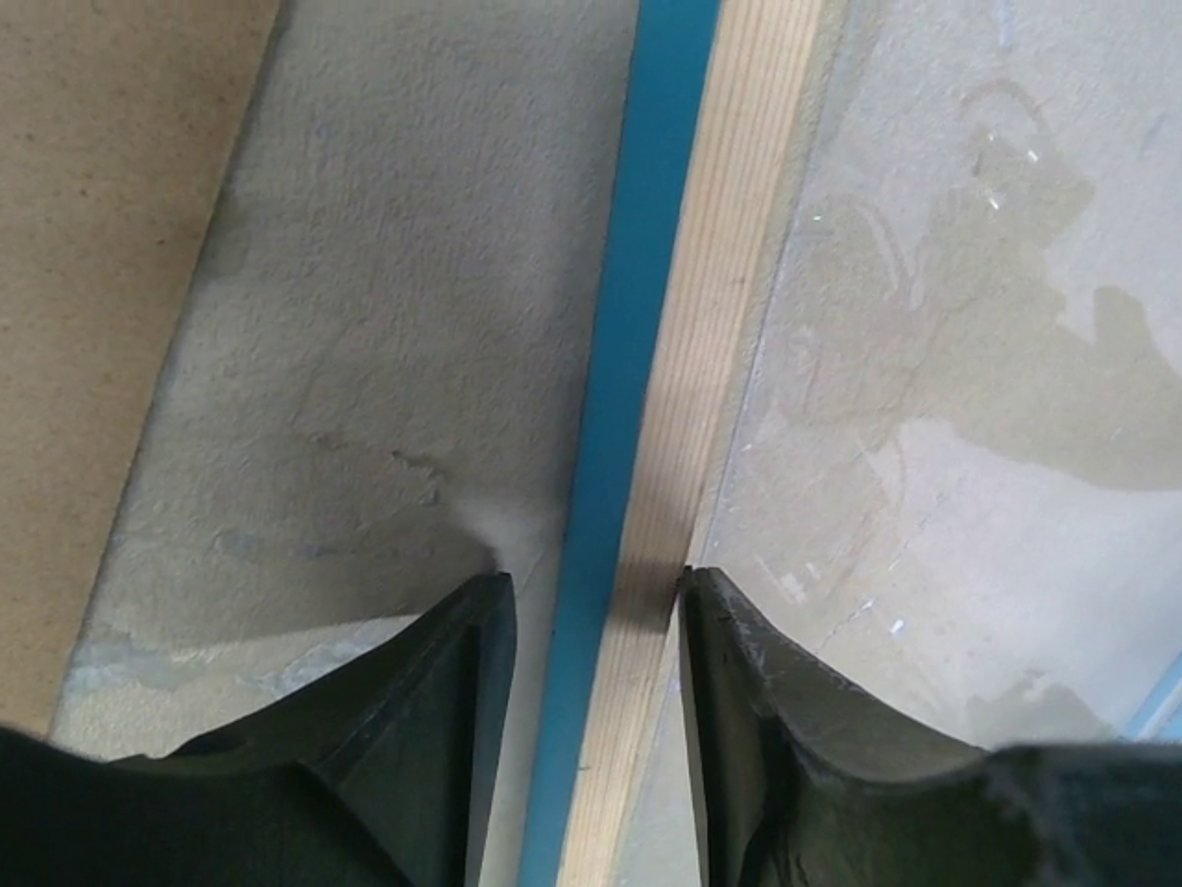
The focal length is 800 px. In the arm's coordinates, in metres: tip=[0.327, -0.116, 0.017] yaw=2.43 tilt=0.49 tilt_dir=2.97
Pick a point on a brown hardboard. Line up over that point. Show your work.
Brown hardboard: pixel (41, 111)
Where the gripper would land: (596, 583)
Error right in the image: about -0.059 m
Error up in the image: about 0.087 m
Image right, in the arm's axes = (cos(yaw), sin(yaw)) = (cos(2.43), sin(2.43)) = (-0.757, 0.653)
Image up, in the arm's axes = (-sin(yaw), cos(yaw)) = (-0.653, -0.757)
Move = error right * image right + error up * image up = -0.059 * (-0.757, 0.653) + 0.087 * (-0.653, -0.757) = (-0.012, -0.104) m
New position = tip + move = (0.327, -0.116) + (-0.012, -0.104) = (0.315, -0.220) m
Distance to move = sqrt((-0.012)^2 + (-0.104)^2) = 0.105 m
Lined up before the move (within 0.02 m)? 0.105 >= 0.02, so no
